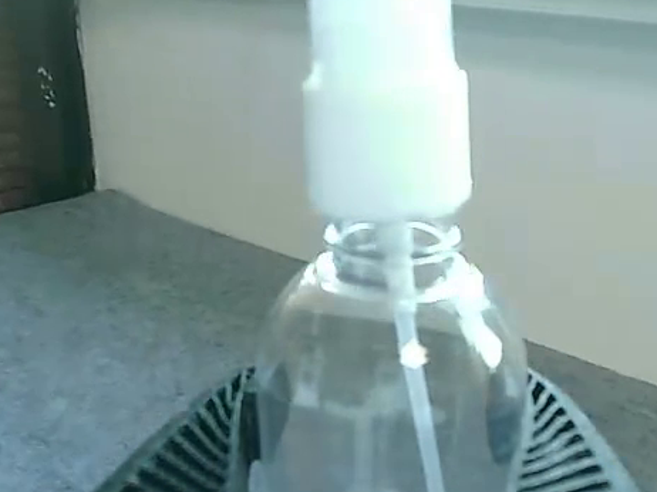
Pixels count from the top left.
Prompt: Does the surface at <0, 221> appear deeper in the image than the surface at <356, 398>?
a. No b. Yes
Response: b

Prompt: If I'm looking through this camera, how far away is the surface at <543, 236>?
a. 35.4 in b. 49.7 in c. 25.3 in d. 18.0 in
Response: d

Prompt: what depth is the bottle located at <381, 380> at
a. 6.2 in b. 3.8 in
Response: b

